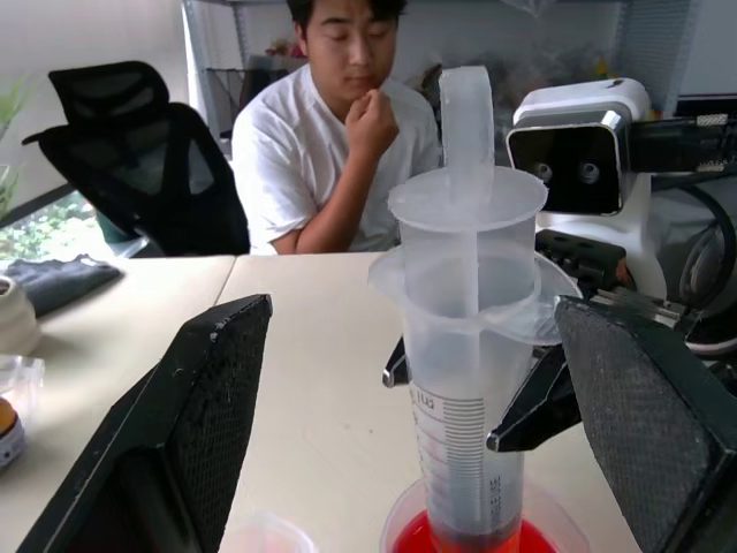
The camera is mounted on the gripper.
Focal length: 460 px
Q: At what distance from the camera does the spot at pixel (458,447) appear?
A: 14.1 centimetres
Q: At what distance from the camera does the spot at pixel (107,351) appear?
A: 47.7 centimetres
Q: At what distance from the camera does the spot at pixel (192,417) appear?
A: 6.4 centimetres
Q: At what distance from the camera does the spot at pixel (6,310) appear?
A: 43.1 centimetres
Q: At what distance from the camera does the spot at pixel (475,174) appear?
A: 11.3 centimetres
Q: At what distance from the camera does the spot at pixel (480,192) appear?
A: 11.2 centimetres
